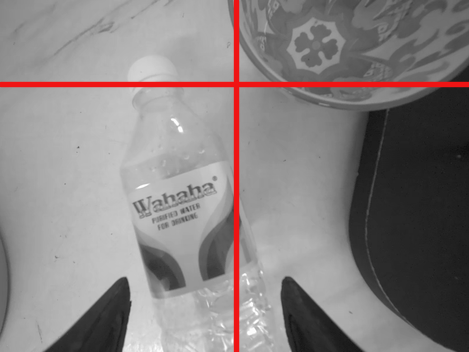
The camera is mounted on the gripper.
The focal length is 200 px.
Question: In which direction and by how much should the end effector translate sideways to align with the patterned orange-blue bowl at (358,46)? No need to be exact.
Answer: right: 10 cm

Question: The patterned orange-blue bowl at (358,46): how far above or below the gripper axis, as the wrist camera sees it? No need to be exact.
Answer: up: 10 cm

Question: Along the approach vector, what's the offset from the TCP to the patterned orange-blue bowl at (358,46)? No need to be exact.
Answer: approximately 10 cm

